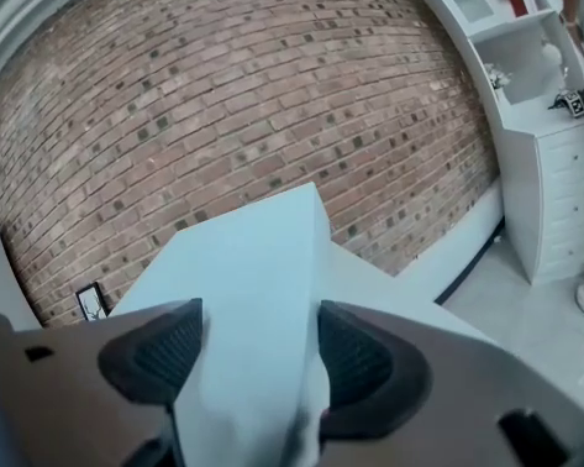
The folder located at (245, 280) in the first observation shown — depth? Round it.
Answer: 11 cm
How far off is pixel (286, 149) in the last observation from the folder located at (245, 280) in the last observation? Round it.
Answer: 60 cm
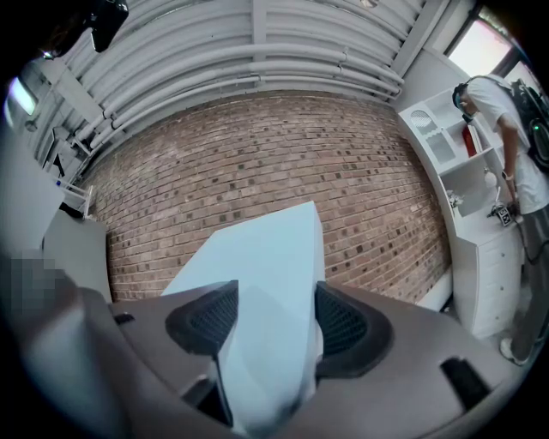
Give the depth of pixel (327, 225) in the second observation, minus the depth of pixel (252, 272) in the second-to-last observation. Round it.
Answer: 59 cm
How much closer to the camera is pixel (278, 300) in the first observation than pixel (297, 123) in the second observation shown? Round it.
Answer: 79 cm
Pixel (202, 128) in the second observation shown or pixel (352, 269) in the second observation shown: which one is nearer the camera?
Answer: Pixel (352, 269) in the second observation shown
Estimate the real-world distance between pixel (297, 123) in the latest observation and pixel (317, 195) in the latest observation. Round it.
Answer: 63 cm
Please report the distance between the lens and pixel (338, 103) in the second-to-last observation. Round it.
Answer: 63 cm
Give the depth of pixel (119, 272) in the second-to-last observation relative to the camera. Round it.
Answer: 54 cm
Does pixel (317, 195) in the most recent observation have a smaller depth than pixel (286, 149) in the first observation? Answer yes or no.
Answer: No
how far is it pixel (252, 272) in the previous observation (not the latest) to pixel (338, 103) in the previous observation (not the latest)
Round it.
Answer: 76 cm
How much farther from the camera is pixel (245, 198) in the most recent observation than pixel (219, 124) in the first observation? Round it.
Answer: 18 cm
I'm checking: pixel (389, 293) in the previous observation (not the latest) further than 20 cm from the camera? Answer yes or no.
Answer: Yes
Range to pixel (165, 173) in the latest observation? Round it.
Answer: 74 cm
